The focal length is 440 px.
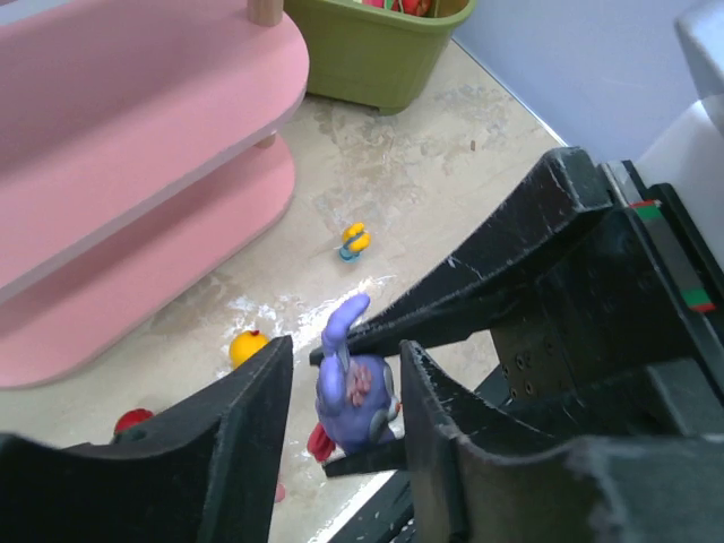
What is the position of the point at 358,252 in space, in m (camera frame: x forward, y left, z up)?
(0.520, 0.013, 0.026)

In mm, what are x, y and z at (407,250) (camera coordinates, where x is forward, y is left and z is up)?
(547, -48, 30)

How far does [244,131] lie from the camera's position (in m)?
0.330

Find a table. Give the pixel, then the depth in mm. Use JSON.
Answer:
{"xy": [453, 148], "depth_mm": 627}

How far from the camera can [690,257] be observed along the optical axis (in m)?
0.105

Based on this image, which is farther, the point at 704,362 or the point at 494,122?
the point at 494,122

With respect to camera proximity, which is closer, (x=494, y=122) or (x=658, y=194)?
(x=658, y=194)

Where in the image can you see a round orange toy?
[247,345]

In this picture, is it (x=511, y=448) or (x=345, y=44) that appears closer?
(x=511, y=448)

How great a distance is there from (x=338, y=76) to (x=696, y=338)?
536 mm

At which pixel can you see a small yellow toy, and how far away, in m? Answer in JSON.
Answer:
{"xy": [353, 240], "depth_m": 0.483}

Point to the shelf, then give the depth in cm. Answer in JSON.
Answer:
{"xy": [137, 126], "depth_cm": 31.2}

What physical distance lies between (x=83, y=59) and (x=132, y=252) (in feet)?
0.602

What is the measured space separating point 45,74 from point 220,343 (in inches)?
10.59

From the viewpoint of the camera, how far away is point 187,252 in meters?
0.455

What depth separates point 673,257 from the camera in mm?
102

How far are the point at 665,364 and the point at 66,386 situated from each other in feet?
1.569

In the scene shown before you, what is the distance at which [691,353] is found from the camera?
0.095 meters

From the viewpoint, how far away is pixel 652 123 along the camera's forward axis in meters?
0.622

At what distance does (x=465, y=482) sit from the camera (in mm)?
59

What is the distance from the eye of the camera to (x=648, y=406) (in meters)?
0.093
